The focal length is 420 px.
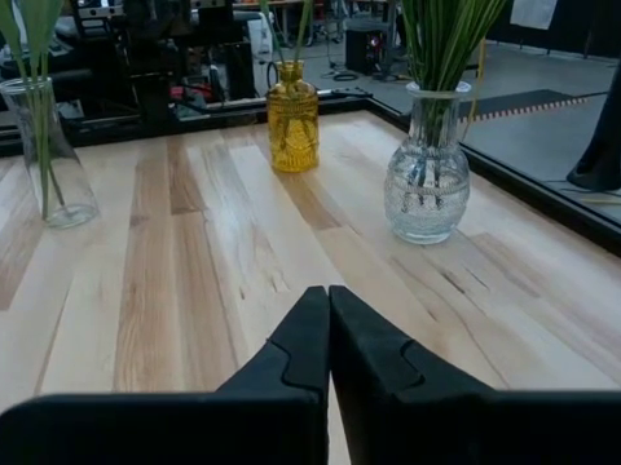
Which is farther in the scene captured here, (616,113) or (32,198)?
(616,113)

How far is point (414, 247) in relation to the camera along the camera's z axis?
0.38 meters

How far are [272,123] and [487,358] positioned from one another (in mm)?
378

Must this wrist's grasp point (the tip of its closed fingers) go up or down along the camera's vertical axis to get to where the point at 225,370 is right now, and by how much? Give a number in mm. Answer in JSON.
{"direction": "down", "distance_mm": 69}

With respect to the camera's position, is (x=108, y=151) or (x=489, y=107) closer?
(x=108, y=151)

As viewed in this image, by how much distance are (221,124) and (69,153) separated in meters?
0.33

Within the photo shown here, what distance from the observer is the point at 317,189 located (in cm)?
49.2

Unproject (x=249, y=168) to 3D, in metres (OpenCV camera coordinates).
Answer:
(-0.083, -0.085, 0.555)

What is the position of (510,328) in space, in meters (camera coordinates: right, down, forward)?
(0.135, 0.065, 0.288)

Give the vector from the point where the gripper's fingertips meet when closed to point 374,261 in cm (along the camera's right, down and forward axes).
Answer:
(5.0, 0.6, 25.2)

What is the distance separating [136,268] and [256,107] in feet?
1.61

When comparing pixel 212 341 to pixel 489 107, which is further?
pixel 489 107

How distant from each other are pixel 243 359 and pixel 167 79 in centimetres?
53.6

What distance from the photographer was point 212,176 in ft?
1.76

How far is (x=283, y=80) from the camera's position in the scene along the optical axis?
512 mm

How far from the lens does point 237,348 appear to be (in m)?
0.28

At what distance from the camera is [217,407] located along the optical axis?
33mm

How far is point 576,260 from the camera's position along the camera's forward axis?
357 millimetres

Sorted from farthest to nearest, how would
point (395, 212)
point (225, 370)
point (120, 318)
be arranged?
point (395, 212) > point (120, 318) > point (225, 370)

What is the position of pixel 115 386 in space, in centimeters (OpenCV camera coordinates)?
(-12.1, 9.6, 25.1)

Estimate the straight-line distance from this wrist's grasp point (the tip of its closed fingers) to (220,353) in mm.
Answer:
187

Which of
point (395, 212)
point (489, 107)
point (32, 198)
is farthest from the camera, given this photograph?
point (489, 107)

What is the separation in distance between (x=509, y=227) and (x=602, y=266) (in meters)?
0.08

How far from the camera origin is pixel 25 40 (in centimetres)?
35.1

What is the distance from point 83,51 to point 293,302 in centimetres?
89.2

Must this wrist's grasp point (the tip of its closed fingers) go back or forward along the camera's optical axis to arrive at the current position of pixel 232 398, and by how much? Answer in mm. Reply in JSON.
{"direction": "back", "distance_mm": 75}

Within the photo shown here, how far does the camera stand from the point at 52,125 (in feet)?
1.30
